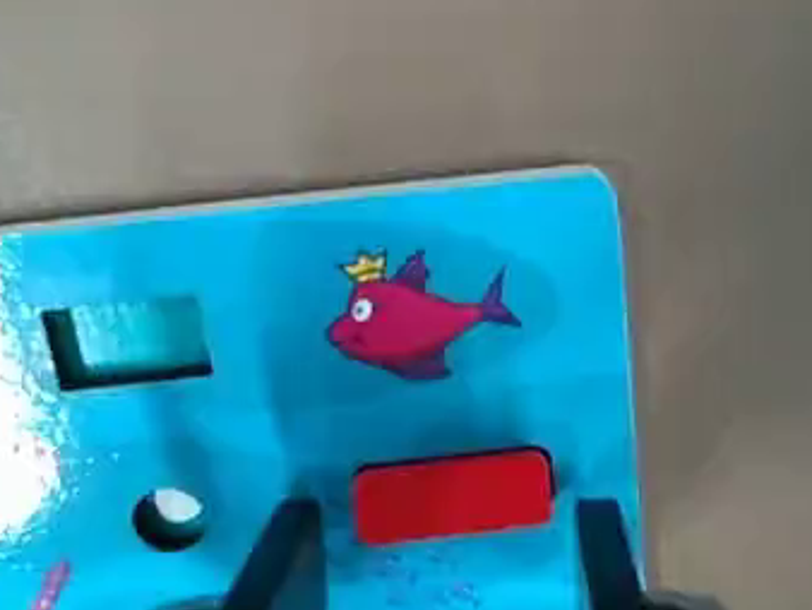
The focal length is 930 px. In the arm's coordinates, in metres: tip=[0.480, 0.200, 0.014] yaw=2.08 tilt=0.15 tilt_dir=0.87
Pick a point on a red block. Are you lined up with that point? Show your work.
Red block: at (505, 488)
Going straight down, the gripper lands at: (454, 526)
Error right in the image: about 0.009 m
Error up in the image: about 0.008 m
Image right, in the arm's axes = (cos(yaw), sin(yaw)) = (cos(2.08), sin(2.08)) = (-0.487, 0.873)
Image up, in the arm's axes = (-sin(yaw), cos(yaw)) = (-0.873, -0.487)
Move = error right * image right + error up * image up = 0.009 * (-0.487, 0.873) + 0.008 * (-0.873, -0.487) = (-0.011, 0.004) m
Goal = tip + move = (0.480, 0.200) + (-0.011, 0.004) = (0.469, 0.204) m
Distance to move = sqrt((-0.011)^2 + 0.004^2) = 0.012 m
Lined up (within 0.02 m)? 0.012 < 0.02, so yes
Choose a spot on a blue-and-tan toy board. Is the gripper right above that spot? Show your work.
Blue-and-tan toy board: at (61, 373)
Going straight down, the gripper lands at: (454, 526)
Error right in the image: about -0.064 m
Error up in the image: about 0.029 m
Image right, in the arm's axes = (cos(yaw), sin(yaw)) = (cos(2.08), sin(2.08)) = (-0.487, 0.873)
Image up, in the arm's axes = (-sin(yaw), cos(yaw)) = (-0.873, -0.487)
Move = error right * image right + error up * image up = -0.064 * (-0.487, 0.873) + 0.029 * (-0.873, -0.487) = (0.006, -0.070) m
Goal = tip + move = (0.480, 0.200) + (0.006, -0.070) = (0.486, 0.130) m
Distance to move = sqrt(0.006^2 + (-0.070)^2) = 0.070 m
Lined up (within 0.02 m)? 0.070 >= 0.02, so no
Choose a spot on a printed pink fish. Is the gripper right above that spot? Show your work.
Printed pink fish: at (397, 327)
Going straight down, the gripper lands at: (454, 526)
Error right in the image: about -0.008 m
Error up in the image: about 0.034 m
Image right, in the arm's axes = (cos(yaw), sin(yaw)) = (cos(2.08), sin(2.08)) = (-0.487, 0.873)
Image up, in the arm's axes = (-sin(yaw), cos(yaw)) = (-0.873, -0.487)
Move = error right * image right + error up * image up = -0.008 * (-0.487, 0.873) + 0.034 * (-0.873, -0.487) = (-0.026, -0.024) m
Goal = tip + move = (0.480, 0.200) + (-0.026, -0.024) = (0.454, 0.176) m
Distance to move = sqrt((-0.026)^2 + (-0.024)^2) = 0.035 m
Lined up (within 0.02 m)? 0.035 >= 0.02, so no
